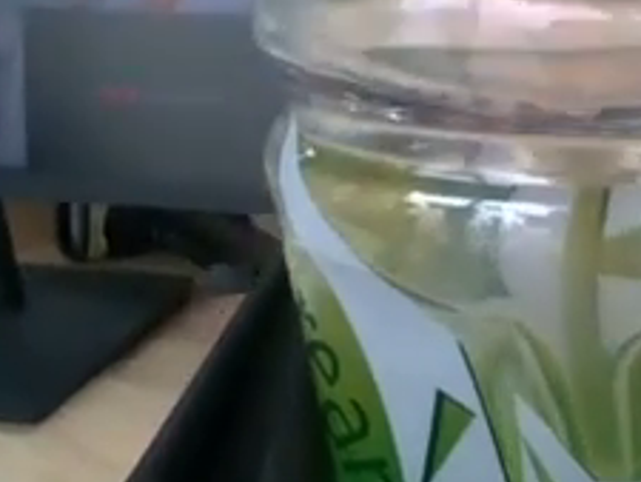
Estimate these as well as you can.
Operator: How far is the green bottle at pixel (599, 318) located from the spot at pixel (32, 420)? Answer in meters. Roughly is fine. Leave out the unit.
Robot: 0.47
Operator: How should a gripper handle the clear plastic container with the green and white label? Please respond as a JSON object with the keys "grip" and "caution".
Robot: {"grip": "Hold it around its sides with gentle, even pressure.", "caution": "Avoid squeezing hard, as the thin plastic may deform."}
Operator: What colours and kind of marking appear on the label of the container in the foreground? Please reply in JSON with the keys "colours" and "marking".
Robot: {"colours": ["green", "white"], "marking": "curved bands with dark lettering"}
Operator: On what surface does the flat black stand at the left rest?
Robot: The flat black stand rests on a light wood-coloured surface.
